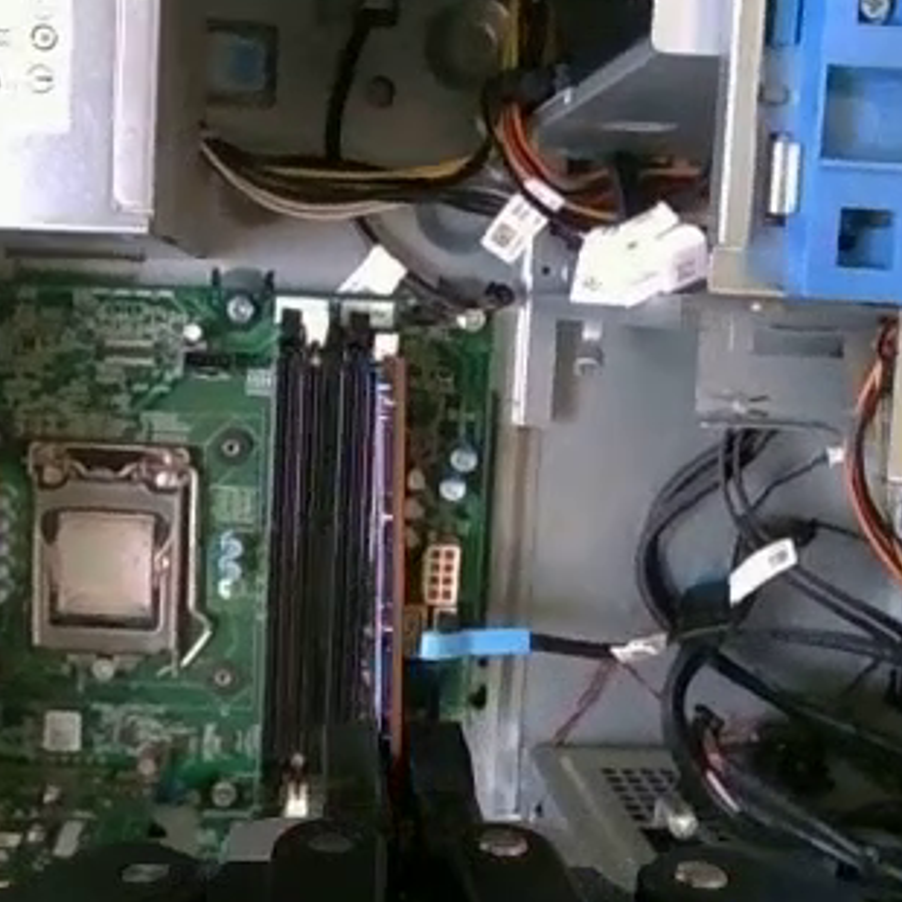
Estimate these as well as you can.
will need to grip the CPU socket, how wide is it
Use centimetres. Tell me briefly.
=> Something like 4.8 cm.
